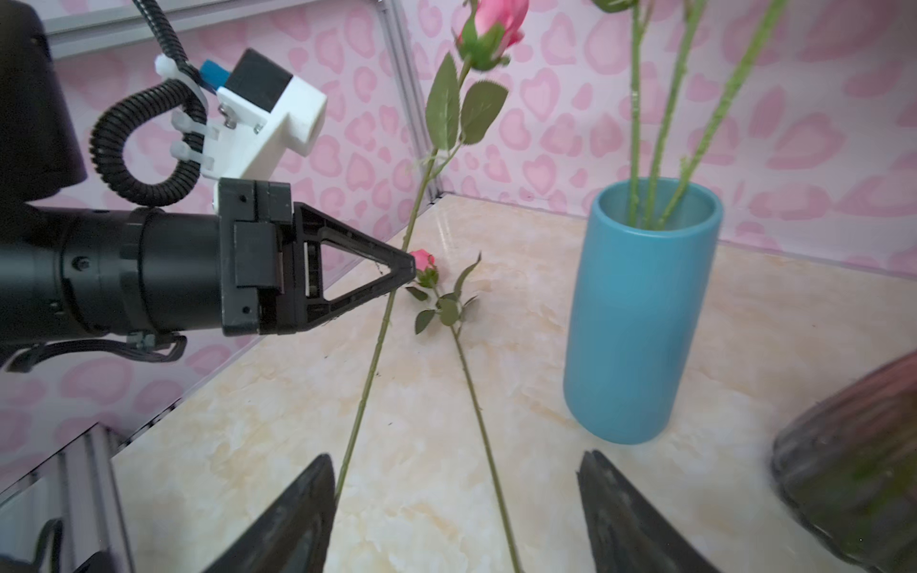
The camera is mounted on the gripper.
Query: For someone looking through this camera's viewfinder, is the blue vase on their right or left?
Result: right
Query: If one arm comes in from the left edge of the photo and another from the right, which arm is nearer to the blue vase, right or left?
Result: right
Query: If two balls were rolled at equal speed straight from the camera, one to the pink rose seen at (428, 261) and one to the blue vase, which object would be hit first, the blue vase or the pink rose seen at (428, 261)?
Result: the blue vase
